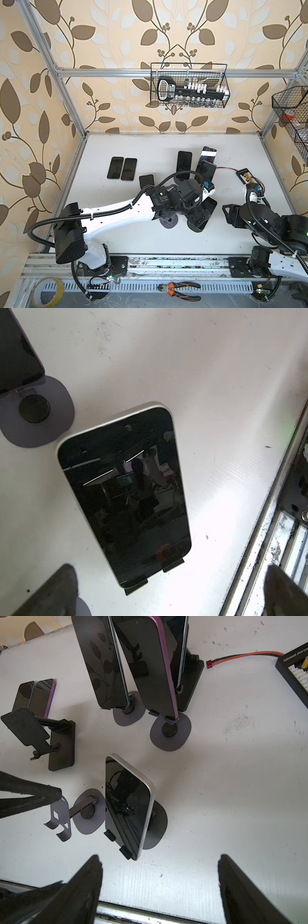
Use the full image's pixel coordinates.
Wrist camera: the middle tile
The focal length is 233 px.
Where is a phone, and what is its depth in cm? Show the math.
Position in the image: (126, 497)
Edge pixels: (87, 520), (179, 475)
Size in the image = √((179 − 87)² + (520 − 475)²) = 102 px
True size ≈ 6.8 cm
Depth = focal length × true size / size in the image = 233 × 6.8 / 102 = 15.5 cm
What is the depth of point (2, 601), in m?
0.228
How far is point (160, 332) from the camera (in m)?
0.335
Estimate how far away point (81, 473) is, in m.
0.134
